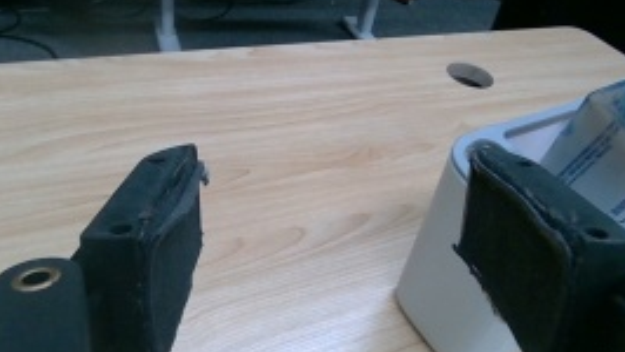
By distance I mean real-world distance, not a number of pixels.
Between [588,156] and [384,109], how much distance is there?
256 mm

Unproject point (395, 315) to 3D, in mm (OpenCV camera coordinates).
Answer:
(48, 82, 307)

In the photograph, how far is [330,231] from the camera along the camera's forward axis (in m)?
0.344

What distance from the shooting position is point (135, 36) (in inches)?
66.42

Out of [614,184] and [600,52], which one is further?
[600,52]

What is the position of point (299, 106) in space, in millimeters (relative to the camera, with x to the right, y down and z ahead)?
(-12, -61, 443)

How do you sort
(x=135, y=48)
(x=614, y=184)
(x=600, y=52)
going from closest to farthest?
(x=614, y=184)
(x=600, y=52)
(x=135, y=48)

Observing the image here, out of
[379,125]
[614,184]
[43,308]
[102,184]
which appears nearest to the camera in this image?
[43,308]

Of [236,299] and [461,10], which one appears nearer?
[236,299]

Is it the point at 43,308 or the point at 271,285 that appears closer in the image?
the point at 43,308

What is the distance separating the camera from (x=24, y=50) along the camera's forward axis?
1.522 meters

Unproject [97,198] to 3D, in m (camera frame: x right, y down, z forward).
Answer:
(-0.142, 0.015, 0.328)

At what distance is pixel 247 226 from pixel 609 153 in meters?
0.209

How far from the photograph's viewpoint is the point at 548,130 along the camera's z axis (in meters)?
0.289

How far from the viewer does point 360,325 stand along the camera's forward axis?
0.297 metres

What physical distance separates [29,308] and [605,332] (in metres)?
0.077

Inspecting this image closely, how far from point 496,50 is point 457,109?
6.15 inches

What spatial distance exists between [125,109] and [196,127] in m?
0.060

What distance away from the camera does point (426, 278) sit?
27.6cm

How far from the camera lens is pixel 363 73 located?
1.644ft

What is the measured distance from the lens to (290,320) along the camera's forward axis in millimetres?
291

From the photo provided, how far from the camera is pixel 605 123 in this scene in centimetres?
20.2

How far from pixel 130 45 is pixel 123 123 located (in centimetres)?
139.2
